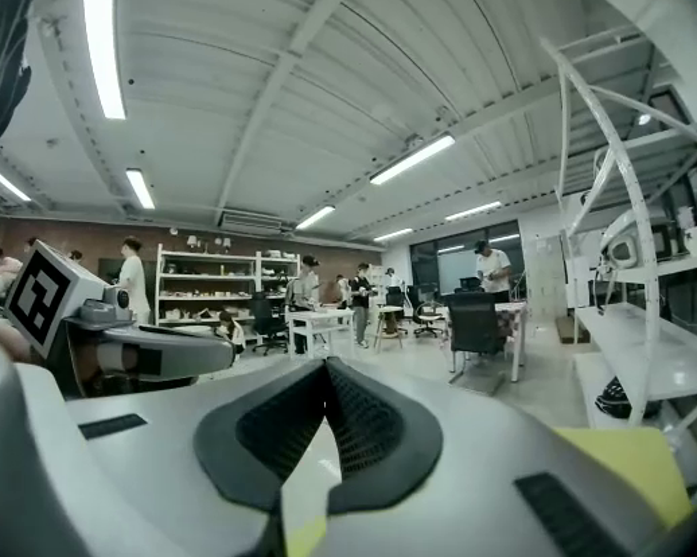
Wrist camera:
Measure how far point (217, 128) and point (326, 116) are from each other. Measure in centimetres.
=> 122.9
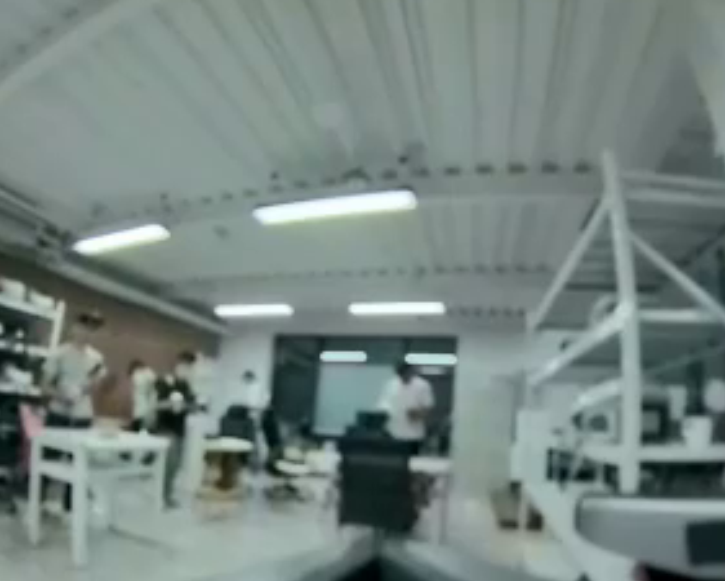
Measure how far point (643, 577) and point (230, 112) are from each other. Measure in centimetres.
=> 279.7
